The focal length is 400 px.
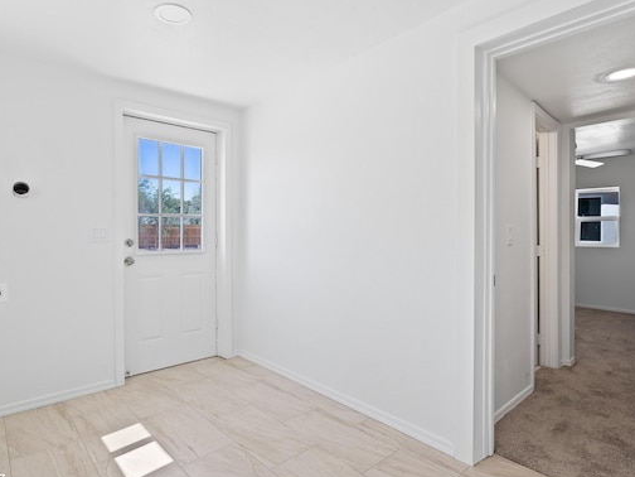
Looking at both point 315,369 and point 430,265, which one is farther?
point 315,369

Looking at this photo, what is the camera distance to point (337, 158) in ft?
9.28

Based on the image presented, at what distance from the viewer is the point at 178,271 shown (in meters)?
3.49

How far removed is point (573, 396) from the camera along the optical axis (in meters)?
3.01

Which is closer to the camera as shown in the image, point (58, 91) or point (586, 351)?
point (58, 91)

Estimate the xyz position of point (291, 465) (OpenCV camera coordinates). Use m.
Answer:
(-0.14, 1.16, 2.07)

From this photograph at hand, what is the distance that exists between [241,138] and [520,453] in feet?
10.4

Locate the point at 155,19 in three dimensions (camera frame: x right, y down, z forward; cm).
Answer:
(-88, -119, 212)

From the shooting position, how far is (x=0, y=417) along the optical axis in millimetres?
2499

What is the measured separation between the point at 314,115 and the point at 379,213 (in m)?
0.98

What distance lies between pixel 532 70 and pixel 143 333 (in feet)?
11.2

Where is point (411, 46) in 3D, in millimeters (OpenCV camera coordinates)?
(541, -1116, 2346)

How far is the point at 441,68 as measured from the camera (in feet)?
7.22

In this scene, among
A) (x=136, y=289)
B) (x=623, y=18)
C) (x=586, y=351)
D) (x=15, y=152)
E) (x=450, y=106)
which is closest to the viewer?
(x=623, y=18)

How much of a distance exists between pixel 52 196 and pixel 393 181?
91.6 inches

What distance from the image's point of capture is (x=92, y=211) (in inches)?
114

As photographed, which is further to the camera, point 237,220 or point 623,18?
point 237,220

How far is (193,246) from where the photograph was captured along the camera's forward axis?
142 inches

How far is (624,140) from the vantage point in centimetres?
501

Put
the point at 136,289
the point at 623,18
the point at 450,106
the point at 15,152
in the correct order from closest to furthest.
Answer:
the point at 623,18 → the point at 450,106 → the point at 15,152 → the point at 136,289

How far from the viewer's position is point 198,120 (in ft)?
11.3

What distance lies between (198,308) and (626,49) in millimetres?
3529

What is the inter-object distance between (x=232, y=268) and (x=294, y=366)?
111 centimetres
